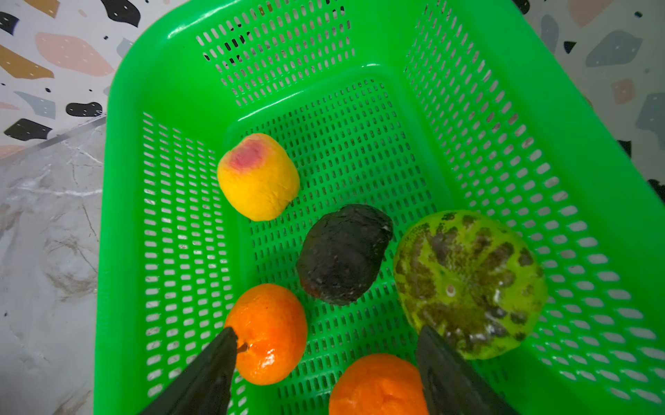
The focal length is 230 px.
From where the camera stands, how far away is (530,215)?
130 millimetres

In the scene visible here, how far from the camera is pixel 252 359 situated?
0.151 m

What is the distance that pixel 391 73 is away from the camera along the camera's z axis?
231 millimetres

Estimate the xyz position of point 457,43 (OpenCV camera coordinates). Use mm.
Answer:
(84, -98, 150)

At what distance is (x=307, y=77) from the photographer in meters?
0.243

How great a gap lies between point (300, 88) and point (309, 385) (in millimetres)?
261

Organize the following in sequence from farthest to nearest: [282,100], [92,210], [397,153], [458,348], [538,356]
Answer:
[92,210] → [282,100] → [397,153] → [538,356] → [458,348]

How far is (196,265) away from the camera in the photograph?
0.591 feet

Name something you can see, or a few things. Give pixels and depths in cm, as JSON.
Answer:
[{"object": "green basket", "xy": [118, 251], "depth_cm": 13.9}]

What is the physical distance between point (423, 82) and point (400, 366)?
20.0 centimetres

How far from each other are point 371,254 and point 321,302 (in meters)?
0.074

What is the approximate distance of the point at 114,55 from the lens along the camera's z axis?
0.943ft

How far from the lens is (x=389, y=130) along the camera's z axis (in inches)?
8.71

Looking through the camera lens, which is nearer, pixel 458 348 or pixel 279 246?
pixel 458 348

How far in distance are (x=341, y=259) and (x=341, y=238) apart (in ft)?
0.040

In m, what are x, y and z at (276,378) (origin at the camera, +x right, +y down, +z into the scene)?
(-0.034, 0.108, 0.154)

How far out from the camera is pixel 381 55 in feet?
0.748

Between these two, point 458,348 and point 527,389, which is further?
point 527,389
